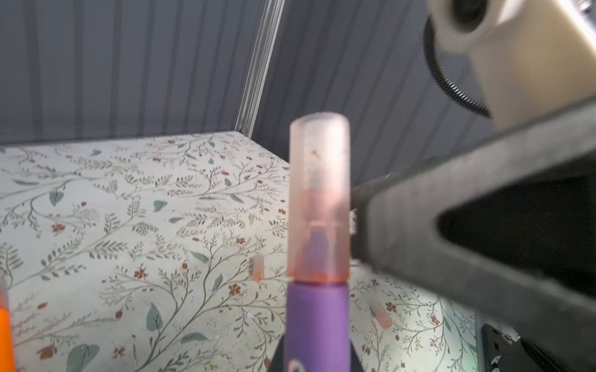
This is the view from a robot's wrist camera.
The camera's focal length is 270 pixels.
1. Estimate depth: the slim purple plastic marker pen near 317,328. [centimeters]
5.5 cm.
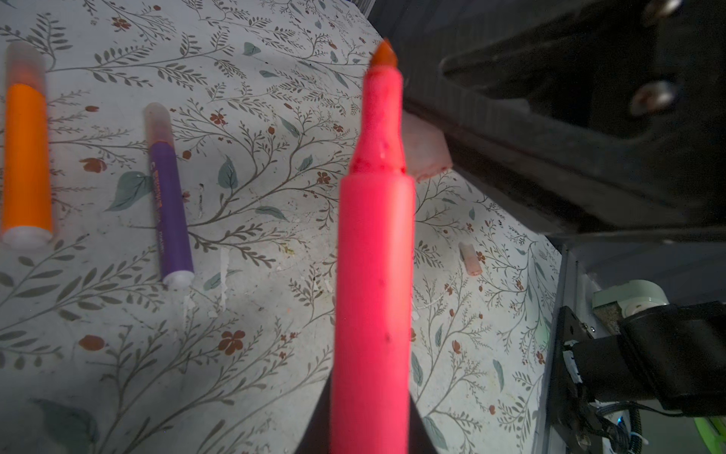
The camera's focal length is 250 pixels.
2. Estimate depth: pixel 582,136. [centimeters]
6.2 cm.
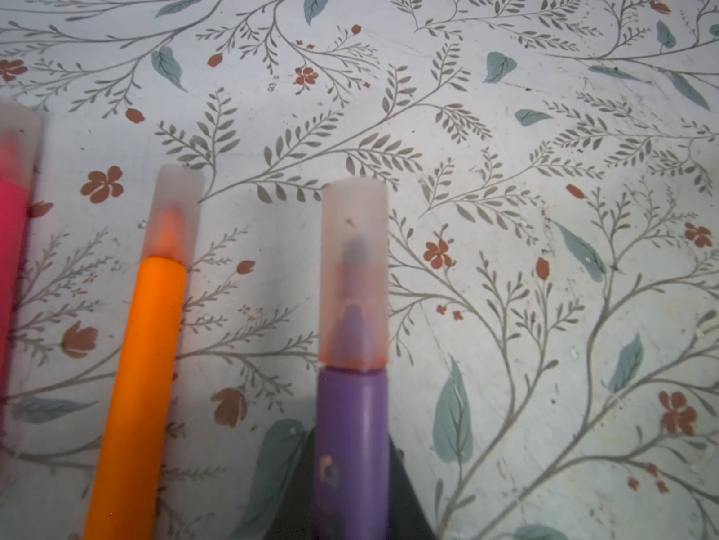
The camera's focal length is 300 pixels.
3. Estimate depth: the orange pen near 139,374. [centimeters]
8.7 cm.
